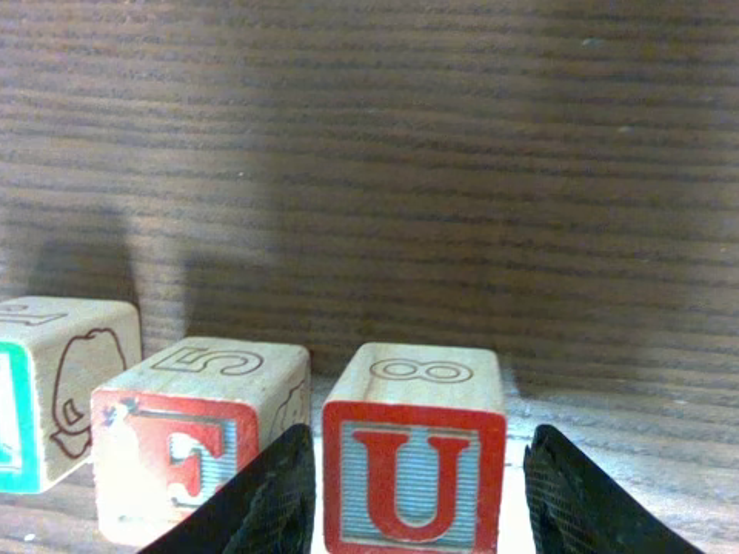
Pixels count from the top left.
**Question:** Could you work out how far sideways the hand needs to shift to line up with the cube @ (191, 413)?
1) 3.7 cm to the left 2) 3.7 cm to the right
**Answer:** 1

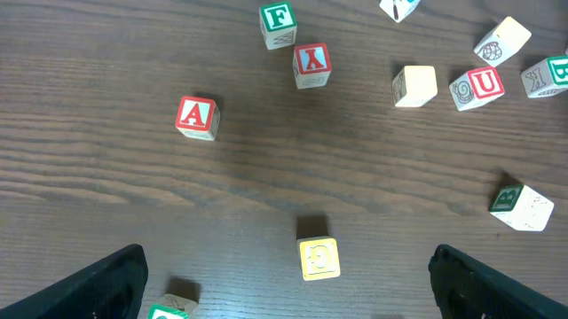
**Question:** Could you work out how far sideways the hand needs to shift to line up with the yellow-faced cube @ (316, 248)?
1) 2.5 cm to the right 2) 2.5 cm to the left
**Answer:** 1

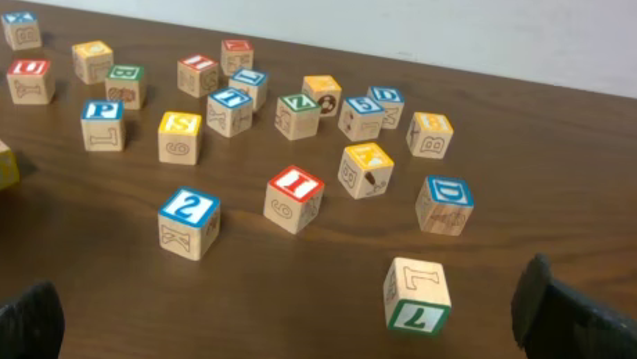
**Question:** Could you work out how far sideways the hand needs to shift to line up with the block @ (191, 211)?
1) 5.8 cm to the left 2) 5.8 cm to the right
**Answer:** 1

